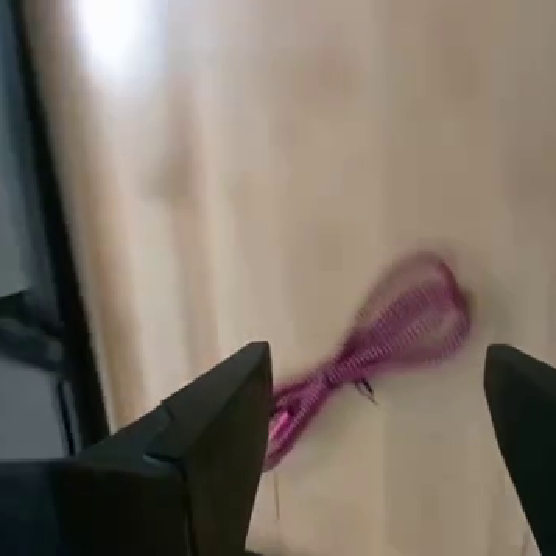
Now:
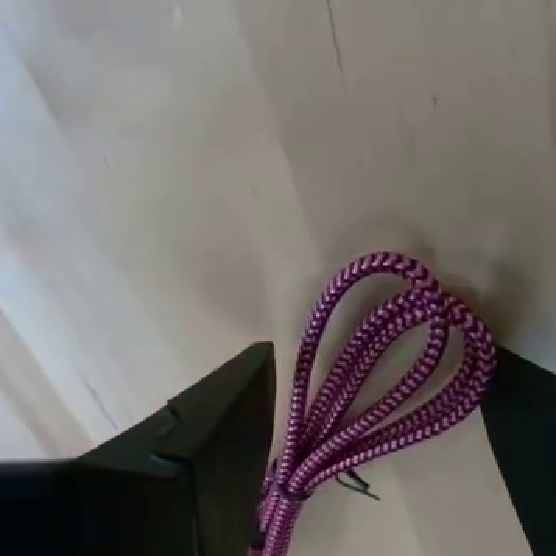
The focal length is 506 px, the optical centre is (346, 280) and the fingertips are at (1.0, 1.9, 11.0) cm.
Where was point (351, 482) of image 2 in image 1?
[363, 388]
